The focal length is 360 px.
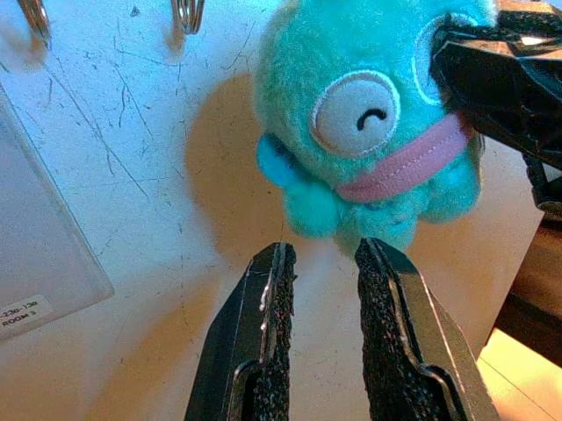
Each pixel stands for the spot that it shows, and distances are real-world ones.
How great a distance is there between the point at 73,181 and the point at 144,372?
0.322 ft

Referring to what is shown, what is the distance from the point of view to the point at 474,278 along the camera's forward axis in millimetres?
280

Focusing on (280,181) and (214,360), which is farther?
(280,181)

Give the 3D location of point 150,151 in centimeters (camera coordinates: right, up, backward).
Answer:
(-4.9, 2.1, -13.2)

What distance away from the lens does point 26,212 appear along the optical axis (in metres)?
0.12

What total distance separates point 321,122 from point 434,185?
46 mm

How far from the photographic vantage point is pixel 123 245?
0.459ft

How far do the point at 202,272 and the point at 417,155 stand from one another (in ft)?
0.34

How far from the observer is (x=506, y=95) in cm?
9.6

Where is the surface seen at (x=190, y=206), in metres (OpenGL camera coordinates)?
(-0.039, 0.001, -0.147)

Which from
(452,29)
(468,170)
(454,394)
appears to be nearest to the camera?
(454,394)

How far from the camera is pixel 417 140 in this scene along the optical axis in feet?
0.35

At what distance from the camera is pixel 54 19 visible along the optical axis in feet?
0.34

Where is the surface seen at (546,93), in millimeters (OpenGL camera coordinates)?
(67, 30, -91)

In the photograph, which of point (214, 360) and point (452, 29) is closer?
point (214, 360)

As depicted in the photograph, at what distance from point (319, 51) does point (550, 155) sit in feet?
0.23

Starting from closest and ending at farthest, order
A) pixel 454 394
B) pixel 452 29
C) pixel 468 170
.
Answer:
pixel 454 394, pixel 452 29, pixel 468 170

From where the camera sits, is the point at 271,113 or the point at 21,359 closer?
the point at 271,113

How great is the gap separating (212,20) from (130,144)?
52 mm

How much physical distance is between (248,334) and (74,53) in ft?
0.33

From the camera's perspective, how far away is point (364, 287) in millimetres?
98

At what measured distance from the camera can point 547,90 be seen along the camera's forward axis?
91mm

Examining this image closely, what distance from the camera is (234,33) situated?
0.424ft
